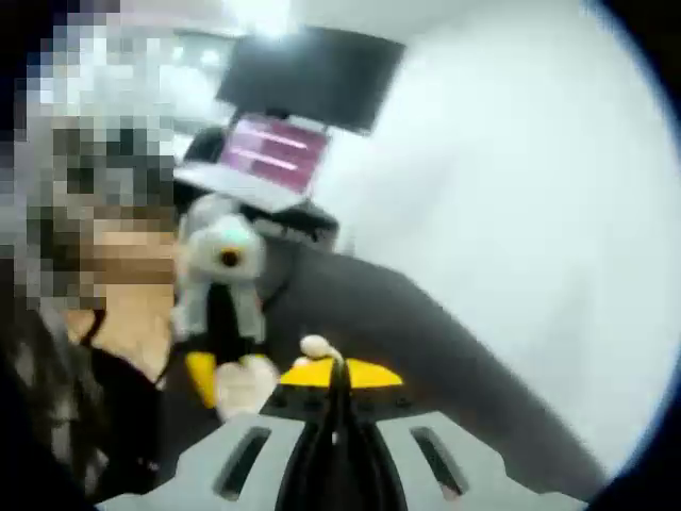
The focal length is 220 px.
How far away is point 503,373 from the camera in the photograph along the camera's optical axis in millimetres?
393

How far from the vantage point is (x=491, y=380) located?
34.6cm

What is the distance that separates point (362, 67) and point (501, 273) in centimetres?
75.1

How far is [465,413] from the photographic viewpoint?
23.9 centimetres

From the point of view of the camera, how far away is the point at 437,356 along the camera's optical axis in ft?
1.252

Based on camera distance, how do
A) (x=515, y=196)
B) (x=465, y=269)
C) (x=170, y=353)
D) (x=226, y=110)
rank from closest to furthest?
1. (x=170, y=353)
2. (x=515, y=196)
3. (x=465, y=269)
4. (x=226, y=110)

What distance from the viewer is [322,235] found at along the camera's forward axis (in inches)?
58.03

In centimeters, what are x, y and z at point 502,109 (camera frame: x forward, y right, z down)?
(55.0, 61.5, -56.2)

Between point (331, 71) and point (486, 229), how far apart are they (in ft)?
2.316

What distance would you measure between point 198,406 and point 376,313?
1.250 ft

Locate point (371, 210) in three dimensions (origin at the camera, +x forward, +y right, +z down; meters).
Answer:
(1.190, 0.165, -0.251)

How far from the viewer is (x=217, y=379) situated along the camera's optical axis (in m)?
0.150

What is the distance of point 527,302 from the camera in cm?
45.9

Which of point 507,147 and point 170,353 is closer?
point 170,353

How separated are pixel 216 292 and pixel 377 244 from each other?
95.5 cm

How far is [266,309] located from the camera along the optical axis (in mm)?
318

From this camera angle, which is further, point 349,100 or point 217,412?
point 349,100

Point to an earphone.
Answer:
[316, 346]
